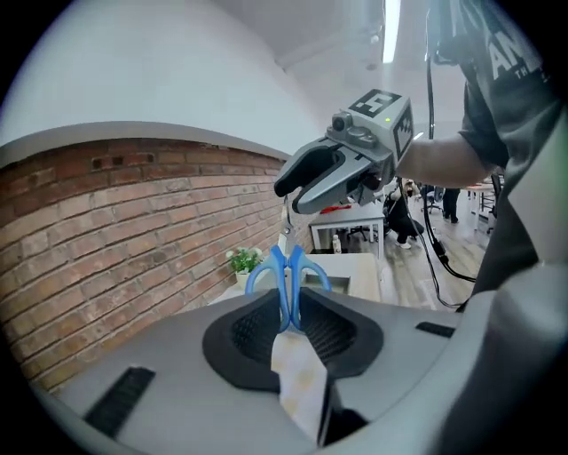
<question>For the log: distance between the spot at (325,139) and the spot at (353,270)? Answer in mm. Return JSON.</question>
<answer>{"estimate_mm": 510}</answer>
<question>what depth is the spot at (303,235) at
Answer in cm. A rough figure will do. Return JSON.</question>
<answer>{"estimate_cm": 137}</answer>
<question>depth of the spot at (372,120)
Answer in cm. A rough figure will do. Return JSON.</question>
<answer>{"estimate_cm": 11}</answer>
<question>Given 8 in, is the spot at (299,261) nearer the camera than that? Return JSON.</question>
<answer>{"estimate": true}</answer>
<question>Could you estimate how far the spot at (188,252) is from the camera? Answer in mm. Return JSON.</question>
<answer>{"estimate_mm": 445}</answer>
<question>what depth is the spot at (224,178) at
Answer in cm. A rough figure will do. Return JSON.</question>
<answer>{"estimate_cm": 63}</answer>
